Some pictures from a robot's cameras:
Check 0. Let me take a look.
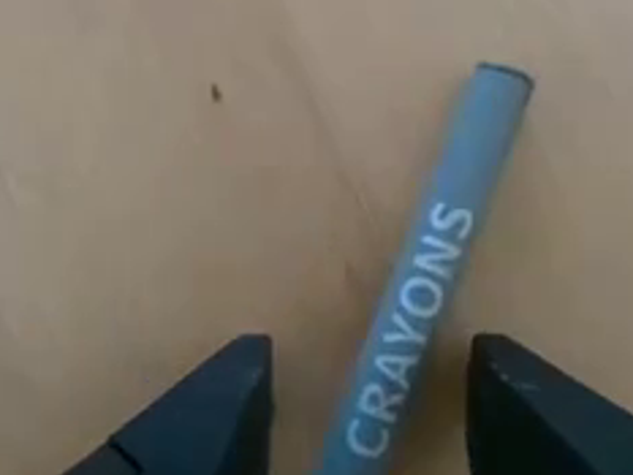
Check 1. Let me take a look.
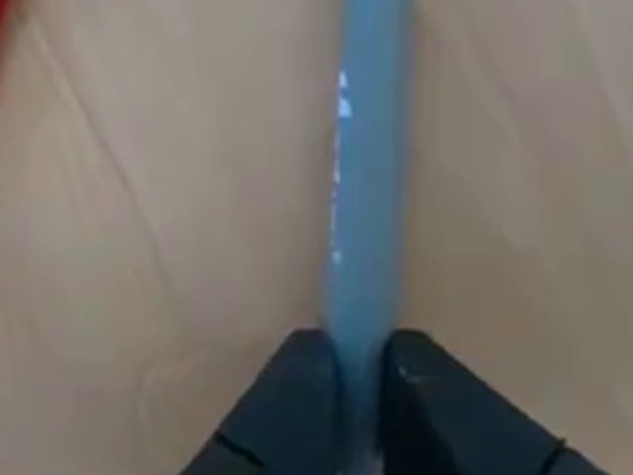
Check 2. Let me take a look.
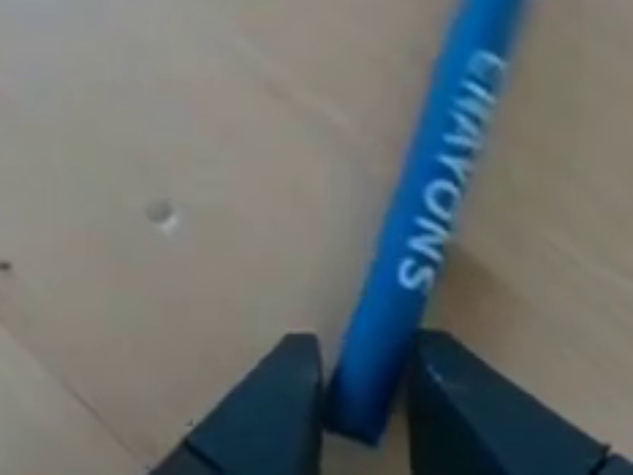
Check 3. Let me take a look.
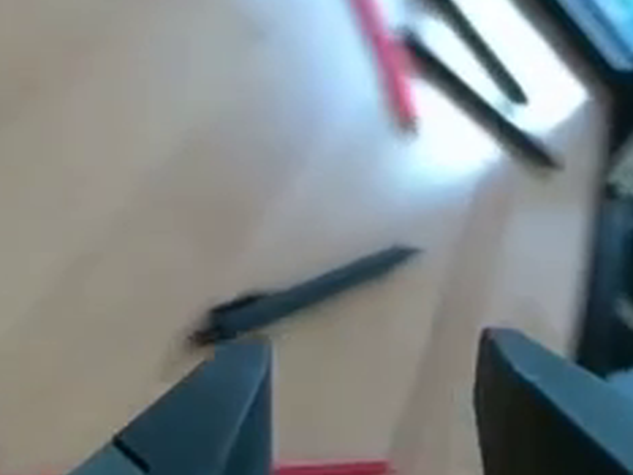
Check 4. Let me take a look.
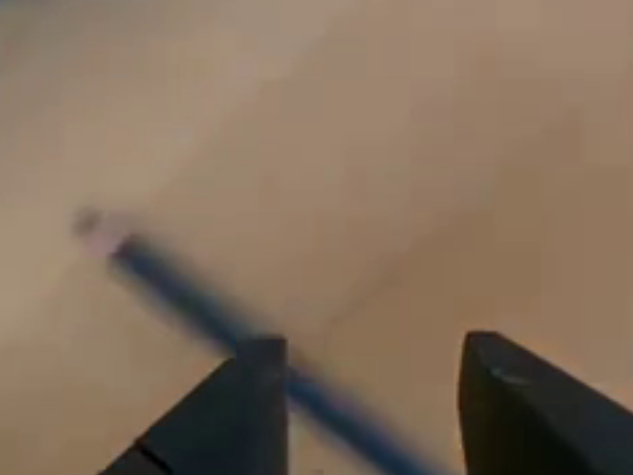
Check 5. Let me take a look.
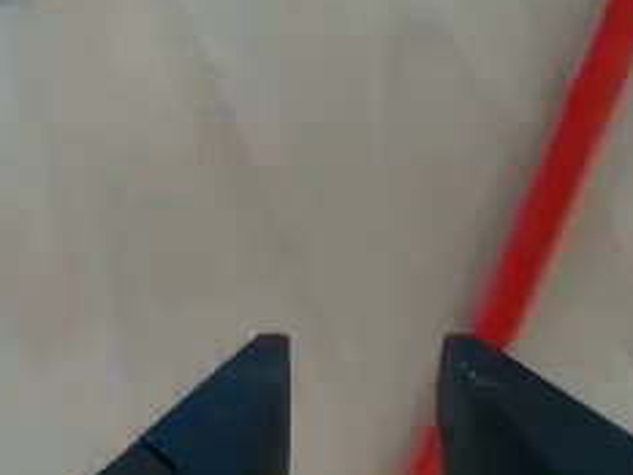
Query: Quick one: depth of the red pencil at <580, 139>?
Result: 12.8 cm
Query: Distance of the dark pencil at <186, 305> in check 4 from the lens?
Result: 19.4 cm
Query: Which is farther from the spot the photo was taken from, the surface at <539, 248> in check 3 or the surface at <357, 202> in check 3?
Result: the surface at <539, 248> in check 3
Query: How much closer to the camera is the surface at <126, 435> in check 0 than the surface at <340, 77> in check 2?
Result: 4.0 cm
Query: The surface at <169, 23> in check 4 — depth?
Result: 18.8 cm
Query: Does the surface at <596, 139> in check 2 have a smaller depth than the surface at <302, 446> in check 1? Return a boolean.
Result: false
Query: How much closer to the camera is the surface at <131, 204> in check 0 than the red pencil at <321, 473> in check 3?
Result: 21.9 cm
